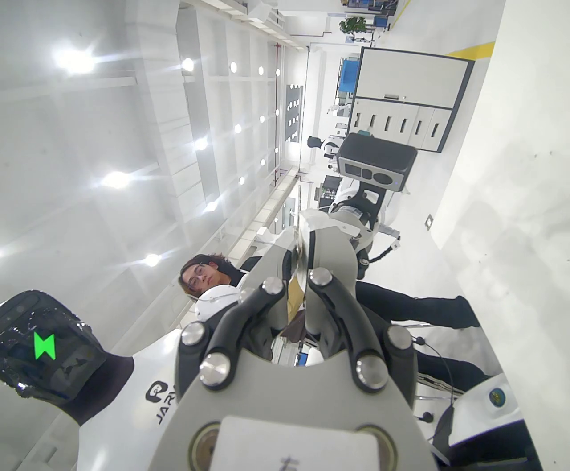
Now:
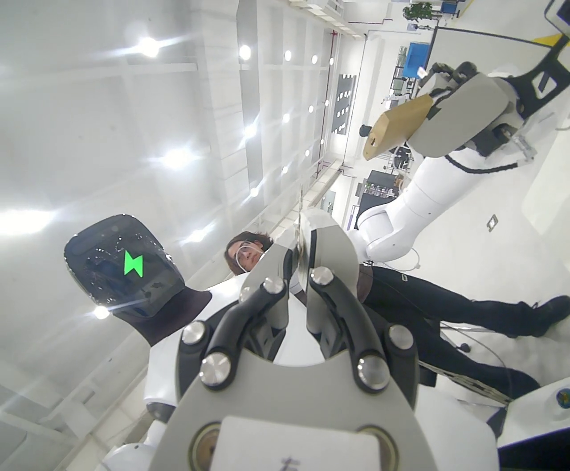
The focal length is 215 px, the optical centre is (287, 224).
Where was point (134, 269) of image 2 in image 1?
[46, 352]
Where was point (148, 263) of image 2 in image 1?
[63, 339]
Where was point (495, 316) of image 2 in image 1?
[437, 314]
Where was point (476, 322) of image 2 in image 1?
[420, 319]
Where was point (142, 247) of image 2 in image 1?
[54, 322]
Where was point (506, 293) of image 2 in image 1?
[446, 287]
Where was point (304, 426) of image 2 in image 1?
on the gripper
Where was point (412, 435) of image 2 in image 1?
on the gripper
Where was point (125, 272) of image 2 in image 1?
[36, 356]
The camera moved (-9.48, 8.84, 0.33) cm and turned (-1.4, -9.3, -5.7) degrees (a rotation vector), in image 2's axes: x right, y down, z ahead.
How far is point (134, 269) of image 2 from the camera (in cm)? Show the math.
Match in image 1: (46, 352)
Lens distortion: too large to triangulate
Depth by eye ≈ 40.4 cm
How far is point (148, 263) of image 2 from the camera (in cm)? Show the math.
Match in image 1: (63, 339)
Lens distortion: too large to triangulate
Depth by eye ≈ 42.9 cm
